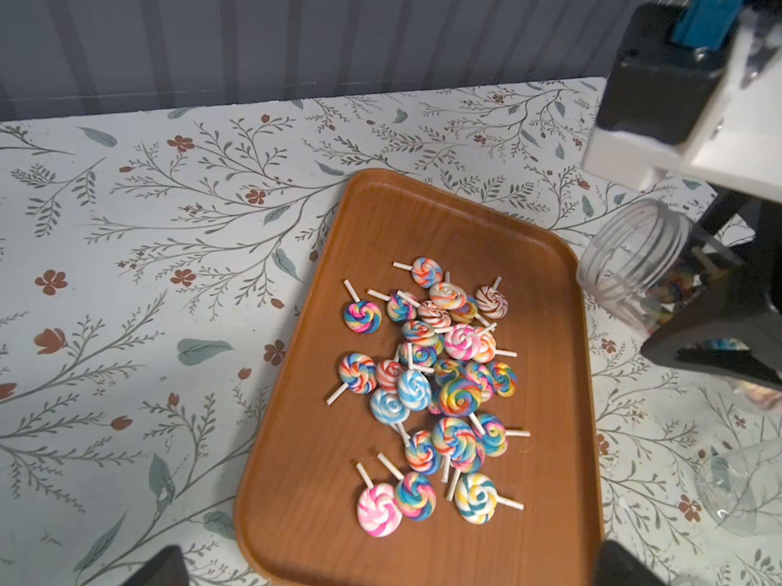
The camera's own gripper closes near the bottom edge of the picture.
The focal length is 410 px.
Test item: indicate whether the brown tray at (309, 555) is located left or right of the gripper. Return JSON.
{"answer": "left"}
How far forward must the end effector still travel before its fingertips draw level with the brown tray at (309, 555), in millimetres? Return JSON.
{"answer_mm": 82}
